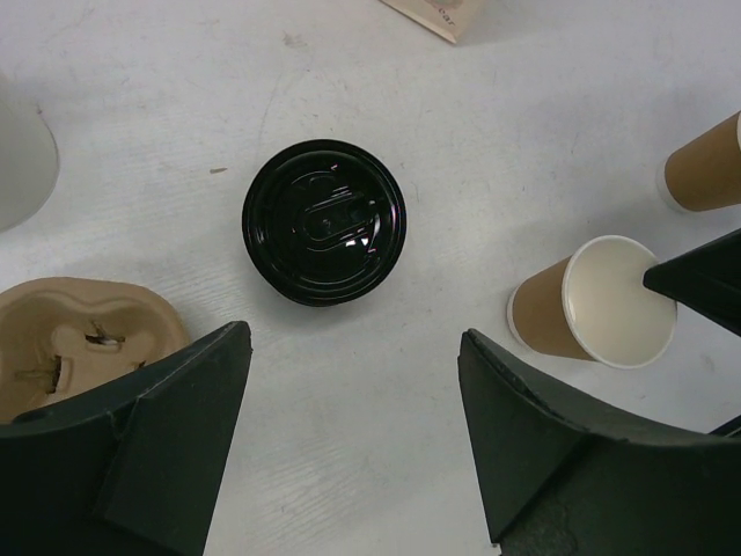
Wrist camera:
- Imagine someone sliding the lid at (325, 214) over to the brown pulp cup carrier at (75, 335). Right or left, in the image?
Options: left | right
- left
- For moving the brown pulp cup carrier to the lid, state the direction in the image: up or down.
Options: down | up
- up
